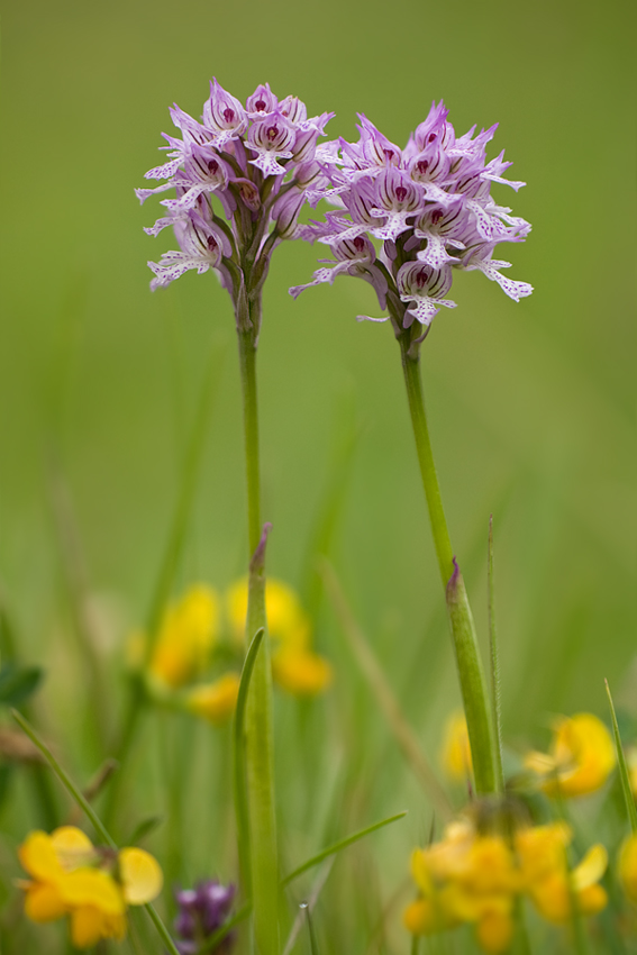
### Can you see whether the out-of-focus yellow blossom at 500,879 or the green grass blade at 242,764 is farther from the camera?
the green grass blade

